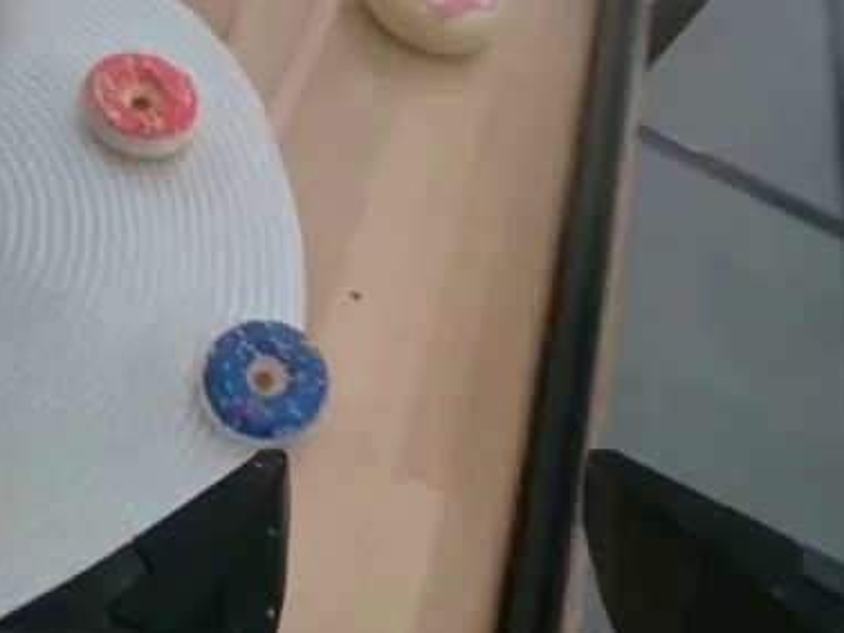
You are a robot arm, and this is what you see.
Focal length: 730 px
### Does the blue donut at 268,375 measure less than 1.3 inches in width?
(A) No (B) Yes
(A)

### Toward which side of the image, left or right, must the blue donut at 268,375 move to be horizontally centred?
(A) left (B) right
(B)

